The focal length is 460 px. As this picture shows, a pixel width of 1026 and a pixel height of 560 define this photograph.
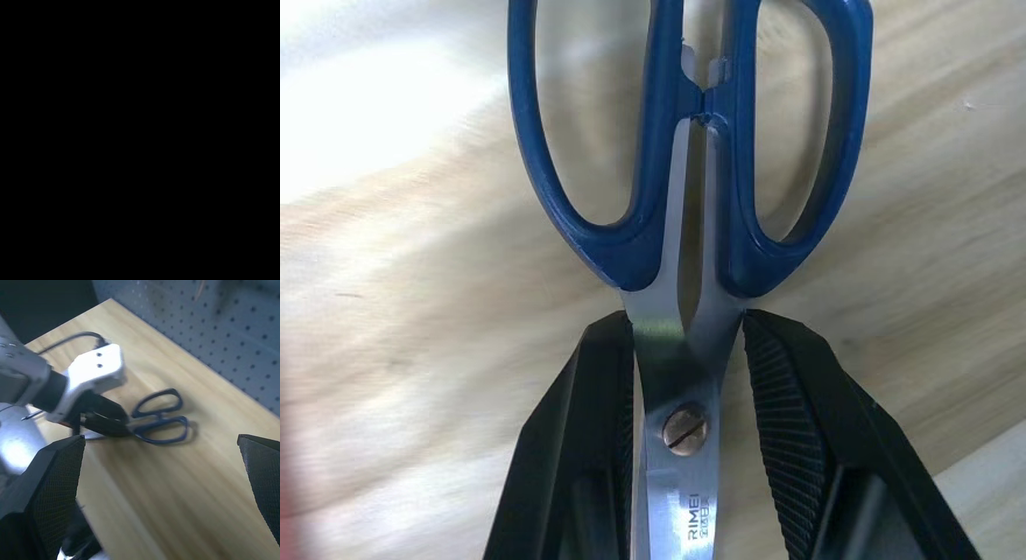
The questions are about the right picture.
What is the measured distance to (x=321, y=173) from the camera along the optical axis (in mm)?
106

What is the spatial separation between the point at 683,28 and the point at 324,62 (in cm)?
8.5

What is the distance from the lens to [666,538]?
105 millimetres

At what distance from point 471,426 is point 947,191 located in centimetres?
13.3

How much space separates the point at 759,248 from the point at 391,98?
0.305 feet

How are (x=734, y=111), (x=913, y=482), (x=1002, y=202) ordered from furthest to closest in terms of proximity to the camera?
(x=1002, y=202), (x=734, y=111), (x=913, y=482)

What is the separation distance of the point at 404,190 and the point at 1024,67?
0.536 ft

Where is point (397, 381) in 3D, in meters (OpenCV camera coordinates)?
(-0.059, 0.023, 0.107)

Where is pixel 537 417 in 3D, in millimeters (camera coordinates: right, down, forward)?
(-18, 21, 73)

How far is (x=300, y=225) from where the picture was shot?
0.346ft

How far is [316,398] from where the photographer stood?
10.5 centimetres

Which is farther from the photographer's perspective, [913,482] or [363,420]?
[363,420]

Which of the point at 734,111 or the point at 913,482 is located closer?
the point at 913,482

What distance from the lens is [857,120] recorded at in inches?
4.01

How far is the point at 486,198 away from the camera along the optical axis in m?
0.108

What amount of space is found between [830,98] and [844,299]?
4.9 cm

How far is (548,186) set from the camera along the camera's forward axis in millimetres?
97

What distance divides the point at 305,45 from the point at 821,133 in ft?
0.406

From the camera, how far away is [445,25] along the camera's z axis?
11.0cm

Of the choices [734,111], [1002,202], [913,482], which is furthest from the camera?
[1002,202]

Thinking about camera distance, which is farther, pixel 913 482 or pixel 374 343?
pixel 374 343

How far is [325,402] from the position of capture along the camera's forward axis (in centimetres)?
10.5

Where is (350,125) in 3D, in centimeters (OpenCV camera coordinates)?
(-7.1, -3.7, 10.7)
